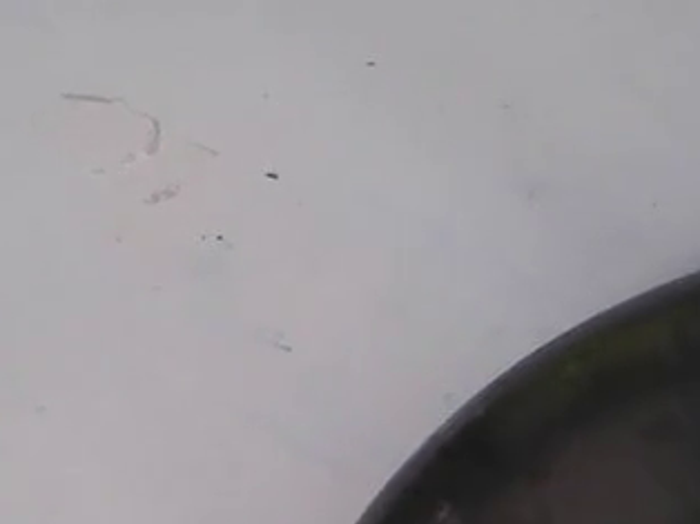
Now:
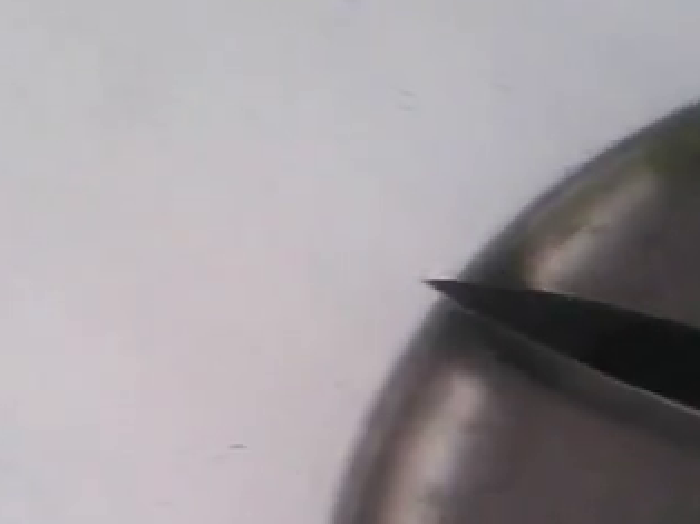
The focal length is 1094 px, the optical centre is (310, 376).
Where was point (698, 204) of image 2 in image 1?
[586, 430]
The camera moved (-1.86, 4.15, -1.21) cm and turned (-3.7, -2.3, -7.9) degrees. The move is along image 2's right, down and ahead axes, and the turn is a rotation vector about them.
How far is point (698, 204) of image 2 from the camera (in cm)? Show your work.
Match in image 1: (586, 430)
Lens distortion: small
Without the rotation = (586, 430) rotated by (3.7, 2.3, 7.9) degrees = (627, 401)
Shift in y = 401 - 204 = 197 px
Pixels from centre = 401 - 376 = 25 px
Depth = (focal length · move down - pixels from centre · move ahead) / shift = (1094 · 4.15 - 25 · (-1.21)) / 197 = (4540.1 - (-30.25)) / 197 = 4570.35 / 197 = 23.2 cm
